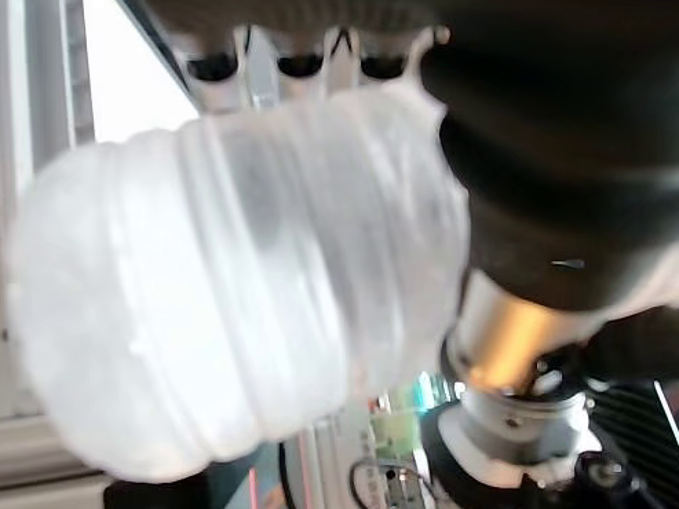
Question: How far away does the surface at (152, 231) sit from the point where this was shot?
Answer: 8.9 cm

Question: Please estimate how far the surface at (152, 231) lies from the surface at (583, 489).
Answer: 16.1 cm

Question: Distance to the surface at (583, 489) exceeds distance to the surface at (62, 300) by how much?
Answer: 5.3 cm

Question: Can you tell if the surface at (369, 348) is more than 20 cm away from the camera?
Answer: nope

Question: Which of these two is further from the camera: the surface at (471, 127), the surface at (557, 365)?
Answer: the surface at (557, 365)

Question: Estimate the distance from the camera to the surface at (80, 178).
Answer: 9.6 cm

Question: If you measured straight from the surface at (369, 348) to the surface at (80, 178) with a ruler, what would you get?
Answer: 7.4 cm

